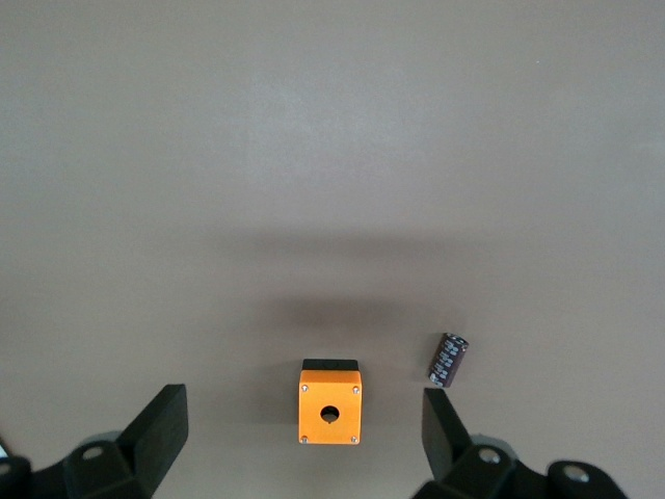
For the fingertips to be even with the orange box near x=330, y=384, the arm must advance 28 cm.
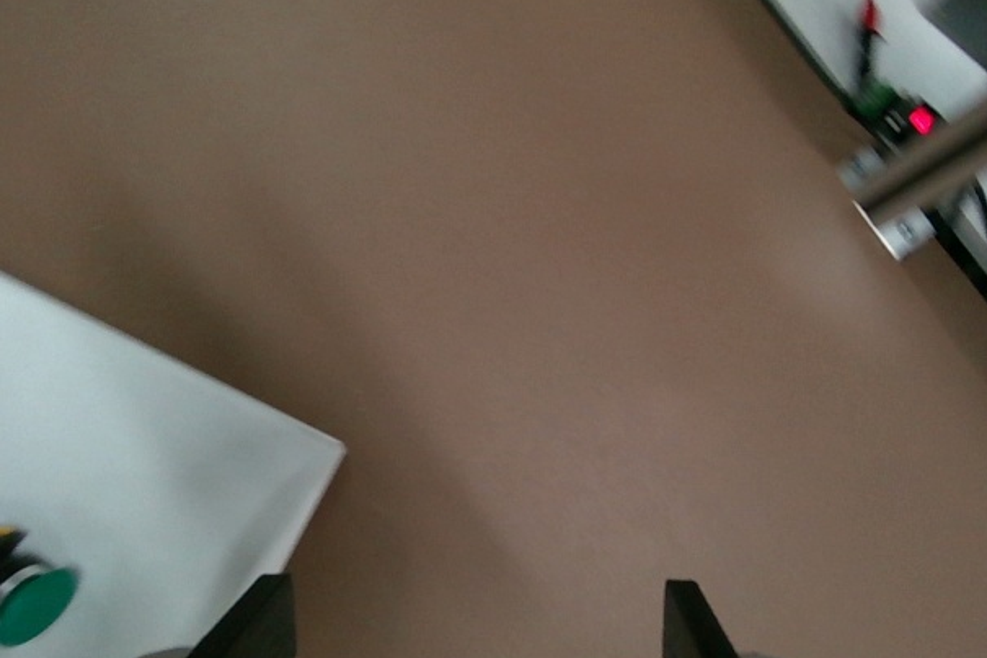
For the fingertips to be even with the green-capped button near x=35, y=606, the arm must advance 15 cm.
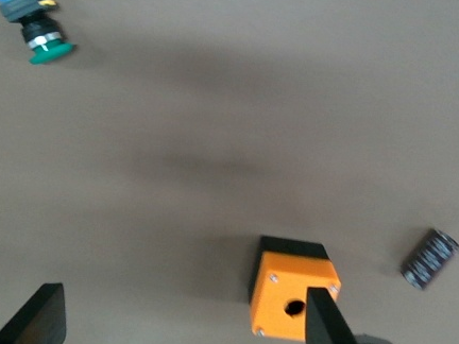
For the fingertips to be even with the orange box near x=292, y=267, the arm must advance 23 cm.
